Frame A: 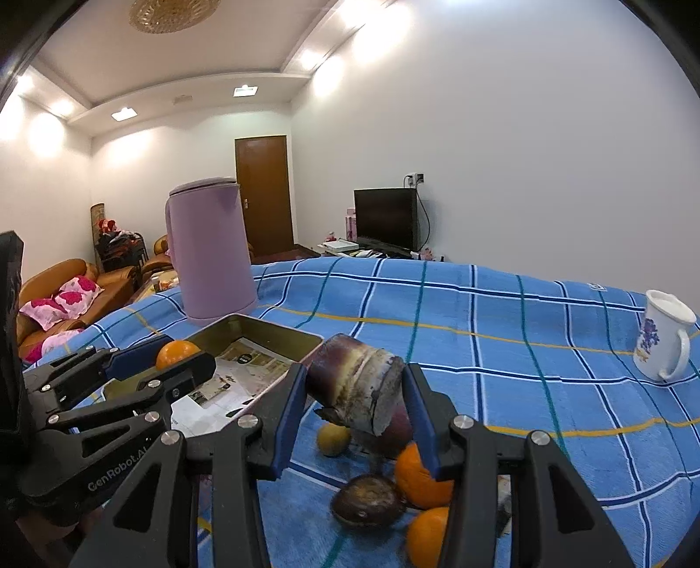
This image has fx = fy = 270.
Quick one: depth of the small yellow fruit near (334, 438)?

0.6 feet

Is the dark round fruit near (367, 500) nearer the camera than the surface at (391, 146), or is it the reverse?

The dark round fruit near (367, 500)

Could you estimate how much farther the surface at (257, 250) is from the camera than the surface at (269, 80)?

5.1 feet

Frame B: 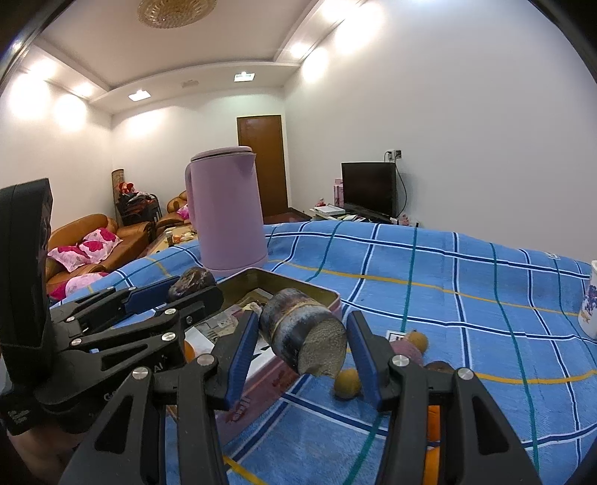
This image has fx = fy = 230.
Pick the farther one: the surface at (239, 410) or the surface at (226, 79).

The surface at (226, 79)

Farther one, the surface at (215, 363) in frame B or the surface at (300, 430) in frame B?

The surface at (300, 430) in frame B

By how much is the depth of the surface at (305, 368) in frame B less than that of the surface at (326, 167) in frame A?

9.5 feet

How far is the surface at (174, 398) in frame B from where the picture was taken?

0.2 feet

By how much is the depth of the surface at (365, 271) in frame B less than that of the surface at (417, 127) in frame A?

4.1 feet

